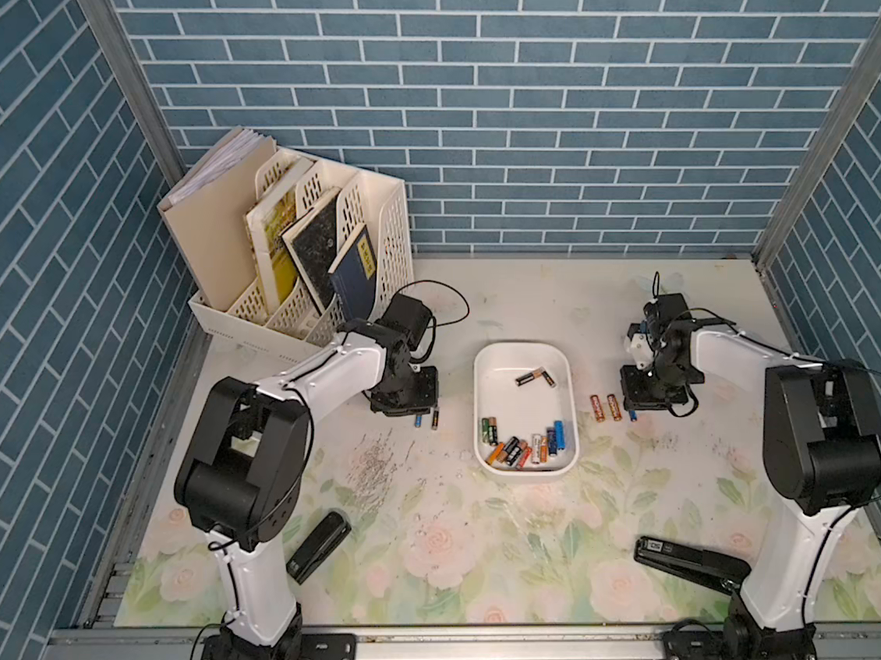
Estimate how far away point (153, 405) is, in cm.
104.4
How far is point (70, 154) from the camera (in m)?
0.81
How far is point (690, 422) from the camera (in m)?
0.99
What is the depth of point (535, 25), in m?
0.89
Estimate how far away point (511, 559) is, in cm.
84.0
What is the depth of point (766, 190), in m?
1.14
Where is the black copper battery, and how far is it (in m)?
(525, 378), 1.028 m
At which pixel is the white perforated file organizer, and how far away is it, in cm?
(329, 238), 101.8 cm
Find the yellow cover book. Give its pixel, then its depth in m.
(275, 267), 0.996 m
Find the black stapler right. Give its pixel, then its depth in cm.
(722, 570), 80.0 cm
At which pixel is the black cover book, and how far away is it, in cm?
(311, 242), 99.3 cm
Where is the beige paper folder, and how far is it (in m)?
(206, 208), 0.906 m
